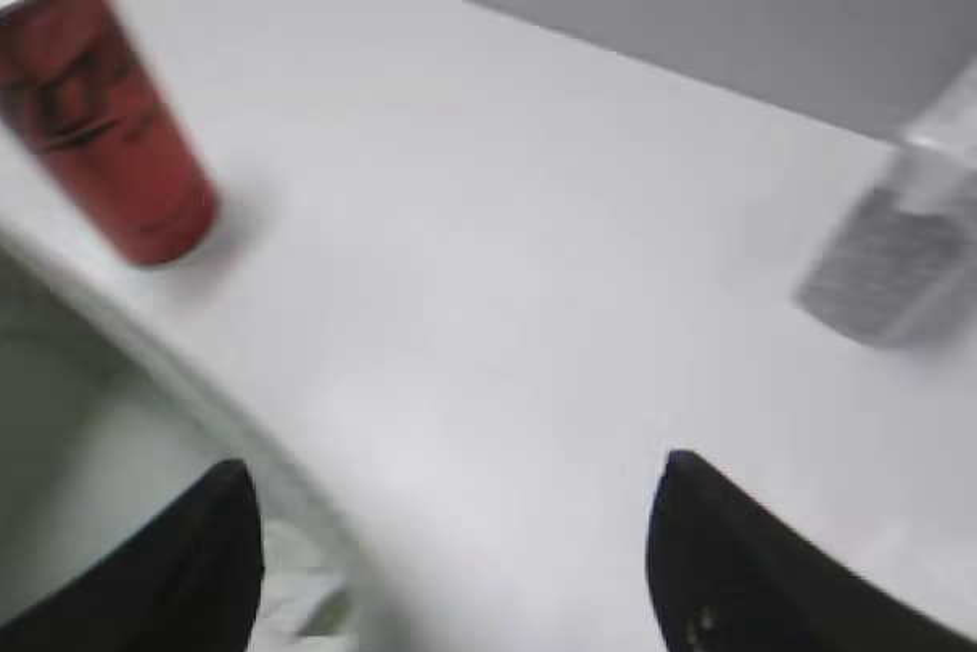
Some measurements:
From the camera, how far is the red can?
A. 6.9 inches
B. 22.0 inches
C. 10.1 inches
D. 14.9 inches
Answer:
C. 10.1 inches
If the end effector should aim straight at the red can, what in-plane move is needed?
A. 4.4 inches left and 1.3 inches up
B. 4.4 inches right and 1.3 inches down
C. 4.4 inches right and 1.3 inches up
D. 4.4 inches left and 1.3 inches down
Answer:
A. 4.4 inches left and 1.3 inches up
